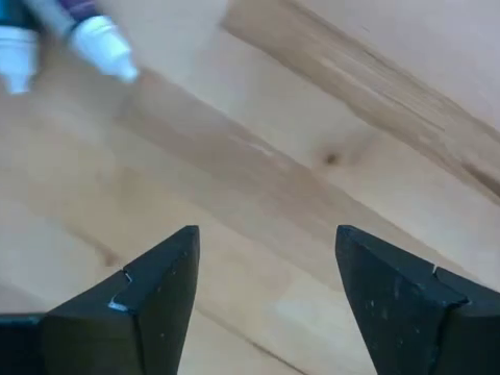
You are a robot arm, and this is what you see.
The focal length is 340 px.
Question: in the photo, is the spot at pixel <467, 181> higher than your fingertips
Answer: Yes.

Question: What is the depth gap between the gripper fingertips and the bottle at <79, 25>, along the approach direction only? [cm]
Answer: 4.7 centimetres.

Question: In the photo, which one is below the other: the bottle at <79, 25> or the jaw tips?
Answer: The jaw tips.

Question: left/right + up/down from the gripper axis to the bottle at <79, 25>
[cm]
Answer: Left 7.4 centimetres, then up 6.8 centimetres.

